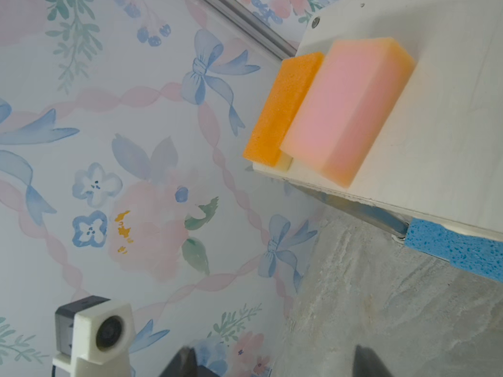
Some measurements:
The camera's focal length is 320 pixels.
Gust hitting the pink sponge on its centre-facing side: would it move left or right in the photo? right
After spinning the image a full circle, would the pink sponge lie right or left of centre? right
